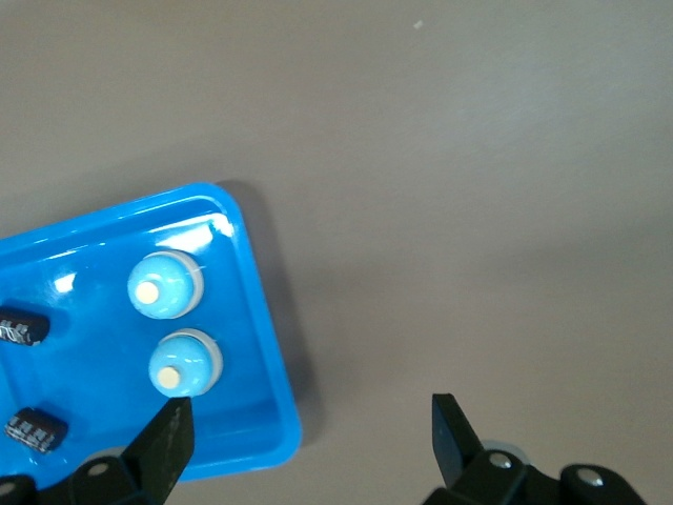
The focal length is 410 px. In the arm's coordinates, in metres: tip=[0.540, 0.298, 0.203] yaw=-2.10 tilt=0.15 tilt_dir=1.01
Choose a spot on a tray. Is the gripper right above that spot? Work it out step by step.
Tray: pixel (64, 270)
Going straight down, the gripper lands at: (359, 294)
Offset right in the image ≈ -0.292 m
Offset up in the image ≈ 0.020 m
Image right, in the arm's axes = (cos(yaw), sin(yaw)) = (cos(-2.10), sin(-2.10)) = (-0.505, -0.863)
Image up, in the arm's axes = (-sin(yaw), cos(yaw)) = (0.863, -0.505)
Move = offset right × image right + offset up × image up = -0.292 × (-0.505, -0.863) + 0.020 × (0.863, -0.505) = (0.165, 0.242) m
Goal = tip + move = (0.540, 0.298) + (0.165, 0.242) = (0.705, 0.540) m
Length of the move = √(0.165² + 0.242²) = 0.293 m
Lined up (within 0.02 m)? 0.293 ≥ 0.02, so no
